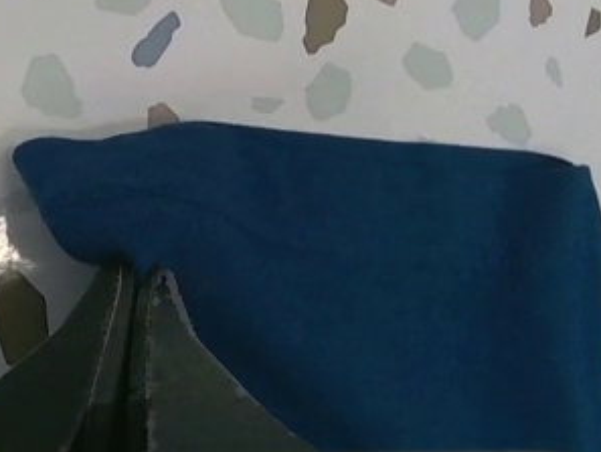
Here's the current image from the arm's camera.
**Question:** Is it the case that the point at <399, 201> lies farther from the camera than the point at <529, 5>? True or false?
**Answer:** False.

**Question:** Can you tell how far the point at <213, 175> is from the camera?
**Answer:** Around 17.4 cm.

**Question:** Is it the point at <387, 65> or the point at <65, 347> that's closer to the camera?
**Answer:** The point at <65, 347>.

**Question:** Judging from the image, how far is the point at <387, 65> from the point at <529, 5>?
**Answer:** Around 5.4 cm.

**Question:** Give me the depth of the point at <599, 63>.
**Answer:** Around 24.5 cm.

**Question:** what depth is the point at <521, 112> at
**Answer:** Around 23.0 cm.

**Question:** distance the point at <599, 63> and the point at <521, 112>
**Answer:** Around 3.5 cm.

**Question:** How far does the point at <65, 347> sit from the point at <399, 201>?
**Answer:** Around 11.6 cm.

